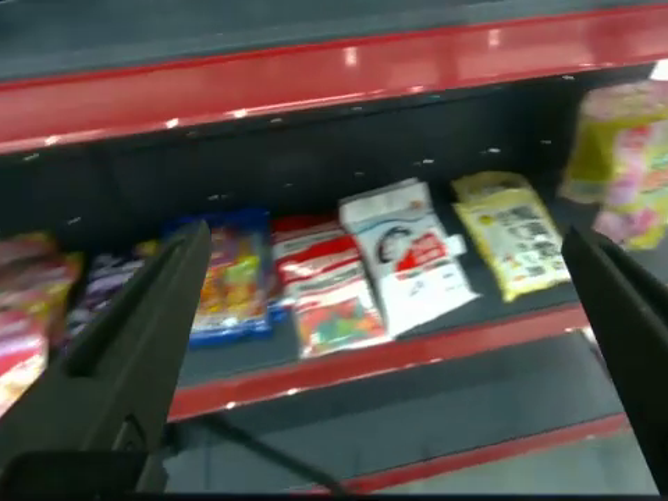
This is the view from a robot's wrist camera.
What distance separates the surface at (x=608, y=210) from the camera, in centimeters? Approx. 65.9 cm.
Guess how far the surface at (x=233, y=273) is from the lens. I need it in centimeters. Approx. 67.0 cm.
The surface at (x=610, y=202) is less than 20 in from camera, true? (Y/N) N.
